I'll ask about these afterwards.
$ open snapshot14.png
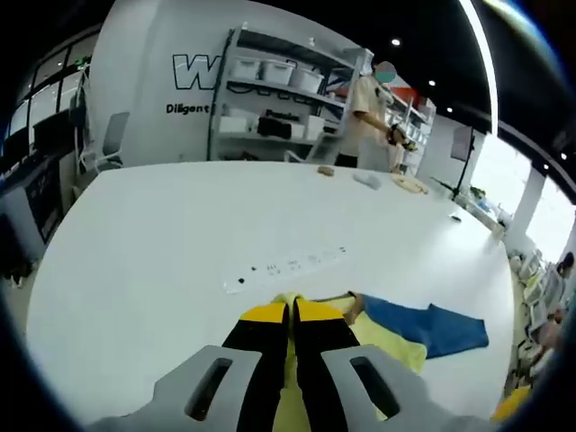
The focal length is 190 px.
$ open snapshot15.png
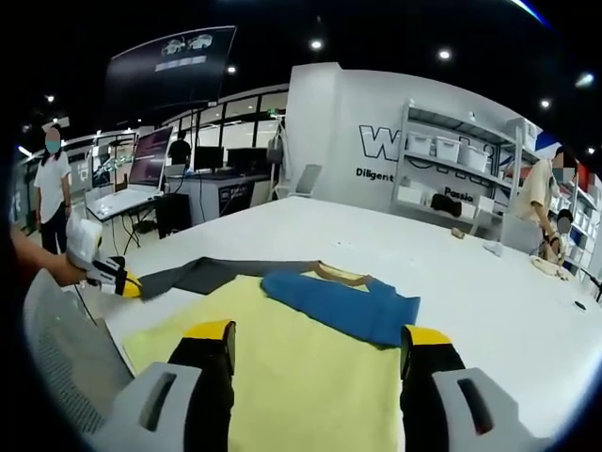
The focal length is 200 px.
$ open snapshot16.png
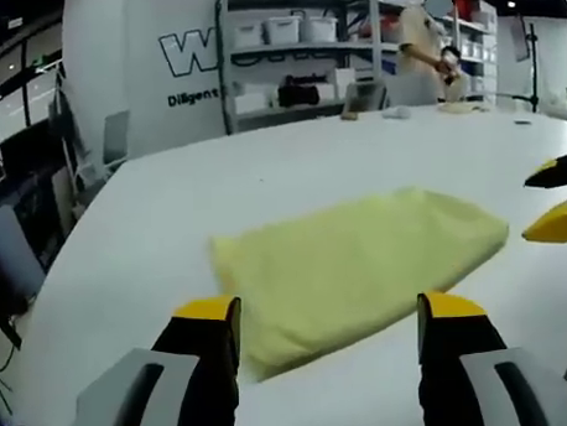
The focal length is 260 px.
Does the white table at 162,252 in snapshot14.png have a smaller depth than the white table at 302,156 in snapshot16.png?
Yes
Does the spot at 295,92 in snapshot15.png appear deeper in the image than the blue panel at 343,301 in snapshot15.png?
Yes
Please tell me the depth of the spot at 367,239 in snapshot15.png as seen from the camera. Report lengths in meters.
Roughly 0.67 m
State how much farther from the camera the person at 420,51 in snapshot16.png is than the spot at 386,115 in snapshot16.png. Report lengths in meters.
Roughly 0.17 m
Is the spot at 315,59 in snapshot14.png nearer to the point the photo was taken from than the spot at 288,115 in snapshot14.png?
Yes
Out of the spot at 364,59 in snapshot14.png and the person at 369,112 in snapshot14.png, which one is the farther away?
The spot at 364,59 in snapshot14.png
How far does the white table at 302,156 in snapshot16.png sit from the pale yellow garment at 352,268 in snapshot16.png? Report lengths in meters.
Roughly 0.45 m
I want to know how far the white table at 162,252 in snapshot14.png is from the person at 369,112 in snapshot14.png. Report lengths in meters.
Roughly 1.69 m
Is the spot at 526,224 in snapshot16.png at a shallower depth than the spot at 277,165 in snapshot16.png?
Yes
